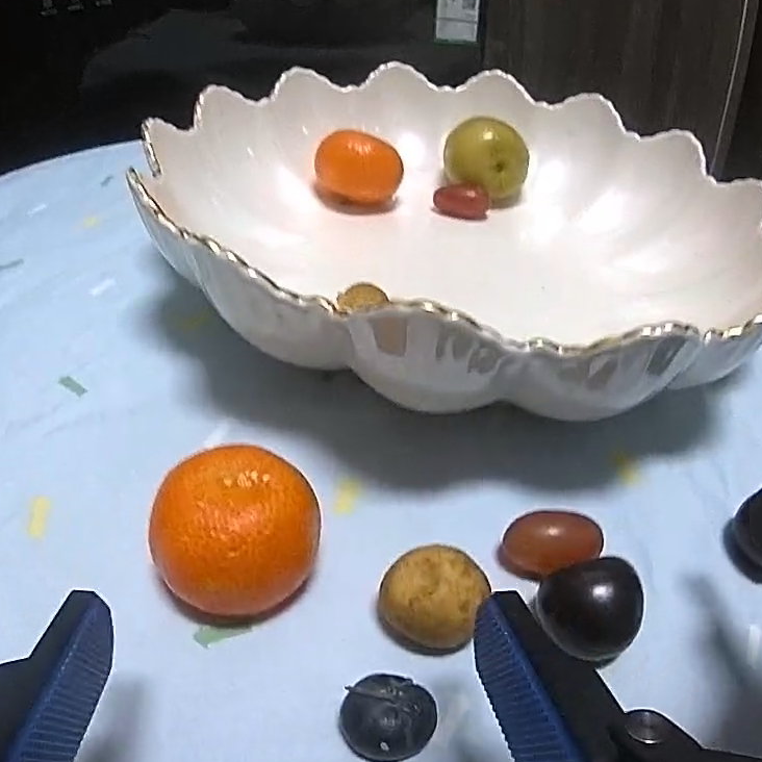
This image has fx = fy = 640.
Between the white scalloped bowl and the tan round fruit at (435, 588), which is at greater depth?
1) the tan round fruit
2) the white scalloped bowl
2
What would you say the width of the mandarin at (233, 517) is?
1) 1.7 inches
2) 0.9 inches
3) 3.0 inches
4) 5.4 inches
1
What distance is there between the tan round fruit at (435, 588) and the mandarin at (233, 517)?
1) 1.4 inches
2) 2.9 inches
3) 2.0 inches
3
